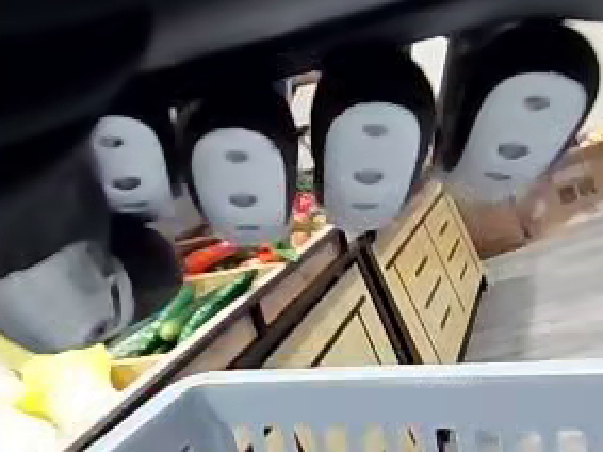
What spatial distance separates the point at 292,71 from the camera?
84mm

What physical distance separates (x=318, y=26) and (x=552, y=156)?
1.45 inches

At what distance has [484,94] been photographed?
0.275 feet

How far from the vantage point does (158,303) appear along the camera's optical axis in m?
0.10

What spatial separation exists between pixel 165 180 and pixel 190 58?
19mm

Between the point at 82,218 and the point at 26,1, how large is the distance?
0.106 ft

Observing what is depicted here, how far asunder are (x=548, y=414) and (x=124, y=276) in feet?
0.64

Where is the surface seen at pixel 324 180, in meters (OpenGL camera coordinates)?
(0.003, 0.007, -0.093)

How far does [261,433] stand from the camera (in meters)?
0.28

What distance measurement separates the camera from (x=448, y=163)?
0.317 feet

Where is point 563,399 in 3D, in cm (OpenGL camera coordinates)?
(9.4, -6.2, -23.6)

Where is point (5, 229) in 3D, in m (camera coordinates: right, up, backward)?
(-0.035, 0.000, -0.073)

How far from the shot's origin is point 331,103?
0.274ft

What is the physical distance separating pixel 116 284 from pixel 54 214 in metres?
0.02

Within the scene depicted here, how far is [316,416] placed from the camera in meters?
0.28

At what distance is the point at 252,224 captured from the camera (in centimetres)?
9.7

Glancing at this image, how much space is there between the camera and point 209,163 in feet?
0.28
